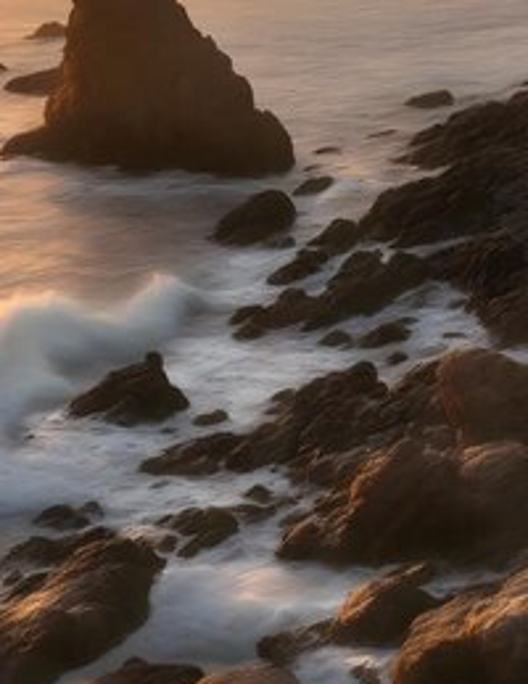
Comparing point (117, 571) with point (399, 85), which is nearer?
point (117, 571)

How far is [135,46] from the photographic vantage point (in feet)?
175

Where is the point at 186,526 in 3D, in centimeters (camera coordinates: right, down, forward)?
(-118, 282, 2204)

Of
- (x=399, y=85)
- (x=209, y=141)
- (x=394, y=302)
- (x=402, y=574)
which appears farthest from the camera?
(x=399, y=85)

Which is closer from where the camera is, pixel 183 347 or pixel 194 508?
pixel 194 508

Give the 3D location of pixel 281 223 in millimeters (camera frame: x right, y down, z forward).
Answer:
(535, -3683, 43508)

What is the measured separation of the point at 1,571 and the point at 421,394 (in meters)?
7.62

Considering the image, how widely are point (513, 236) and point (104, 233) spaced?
17780 mm

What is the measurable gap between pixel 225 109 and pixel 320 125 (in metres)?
10.00

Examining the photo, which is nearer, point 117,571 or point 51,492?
point 117,571

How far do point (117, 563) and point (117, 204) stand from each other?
31.4 m

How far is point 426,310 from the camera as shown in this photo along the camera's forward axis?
3099cm

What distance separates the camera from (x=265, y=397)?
2842 cm

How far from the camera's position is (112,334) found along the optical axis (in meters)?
35.1

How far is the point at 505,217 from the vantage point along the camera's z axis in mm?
34226

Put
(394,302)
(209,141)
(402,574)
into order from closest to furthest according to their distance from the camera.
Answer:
1. (402,574)
2. (394,302)
3. (209,141)

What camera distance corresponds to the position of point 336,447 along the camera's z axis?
79.8 ft

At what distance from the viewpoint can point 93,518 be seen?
77.8ft

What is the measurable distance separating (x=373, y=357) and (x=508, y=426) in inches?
288

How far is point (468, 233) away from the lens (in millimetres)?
34720

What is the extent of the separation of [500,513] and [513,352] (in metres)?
9.09

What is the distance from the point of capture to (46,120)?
59.4m

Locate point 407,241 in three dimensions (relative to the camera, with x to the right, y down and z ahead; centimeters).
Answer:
(367, -255, 3565)
